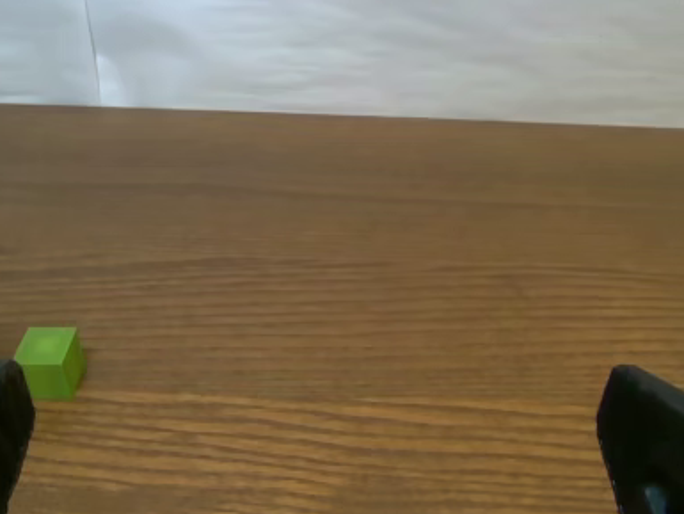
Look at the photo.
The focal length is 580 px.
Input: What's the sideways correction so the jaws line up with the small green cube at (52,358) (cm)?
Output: left 13.7
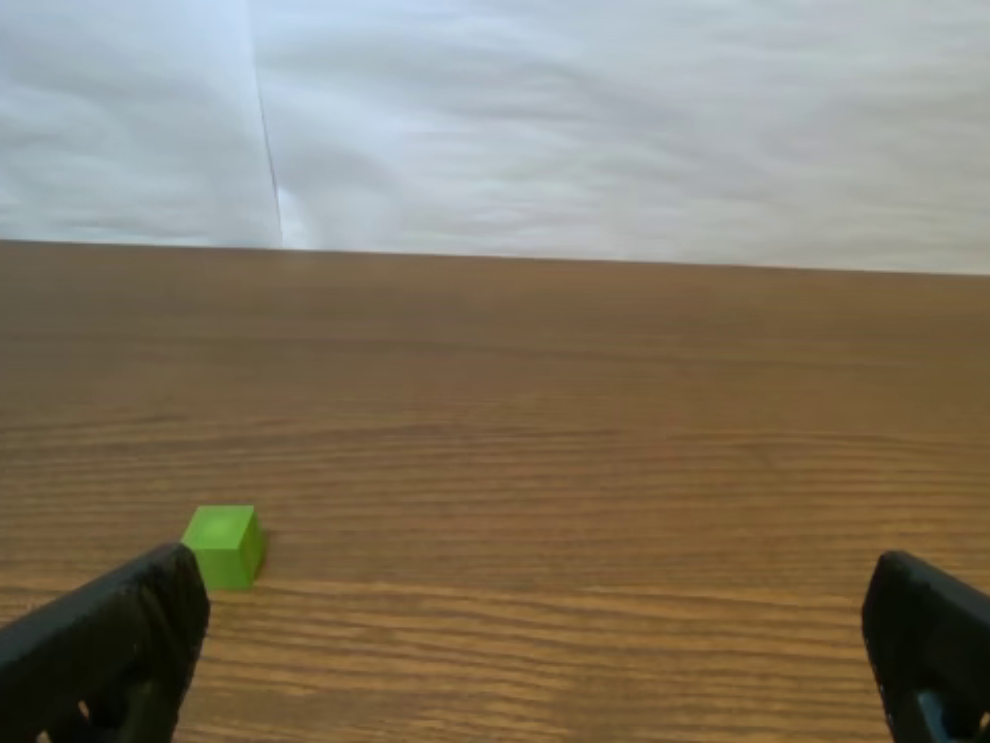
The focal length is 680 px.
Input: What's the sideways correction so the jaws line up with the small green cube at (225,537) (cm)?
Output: left 13.9
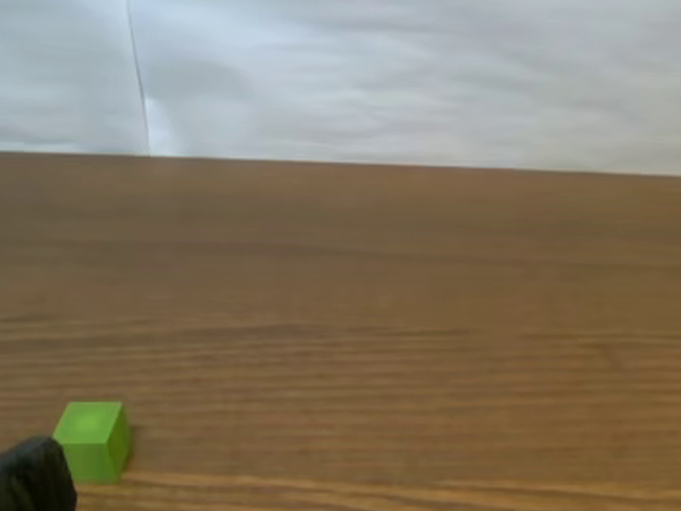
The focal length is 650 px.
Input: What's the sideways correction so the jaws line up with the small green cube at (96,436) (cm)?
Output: left 13.6
